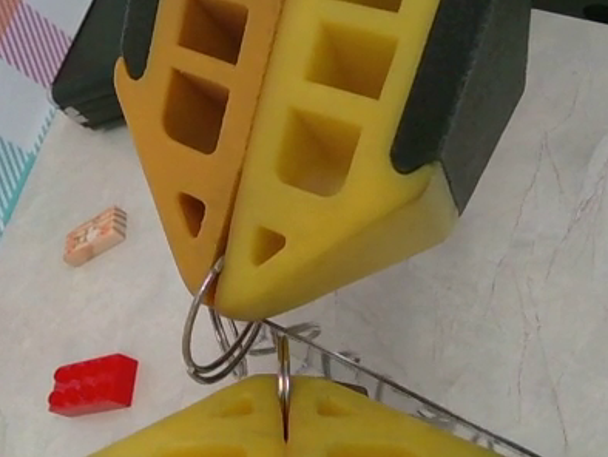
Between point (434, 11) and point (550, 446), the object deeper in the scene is point (550, 446).
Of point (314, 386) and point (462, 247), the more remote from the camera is point (462, 247).
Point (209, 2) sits 83 millimetres from the camera.
